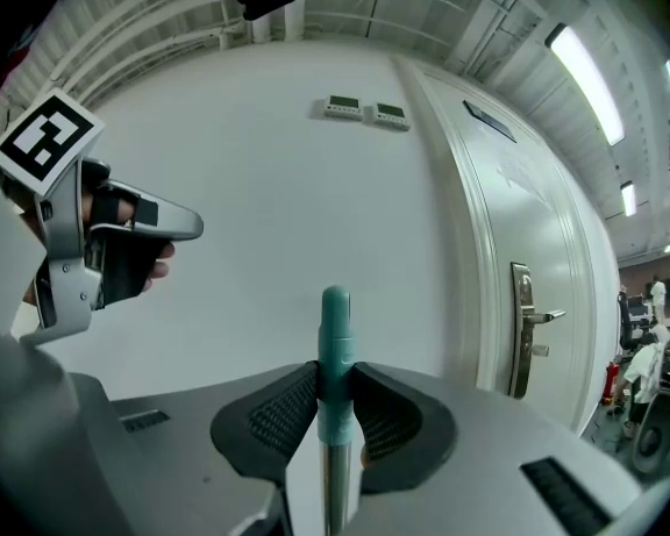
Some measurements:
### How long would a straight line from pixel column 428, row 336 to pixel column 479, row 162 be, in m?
0.501 m

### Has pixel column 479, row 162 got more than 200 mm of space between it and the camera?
yes

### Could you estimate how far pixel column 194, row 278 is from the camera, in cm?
22.0 cm

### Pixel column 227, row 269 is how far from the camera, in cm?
22.9 cm

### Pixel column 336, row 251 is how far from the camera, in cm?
25.3 cm

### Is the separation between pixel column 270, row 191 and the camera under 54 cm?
yes

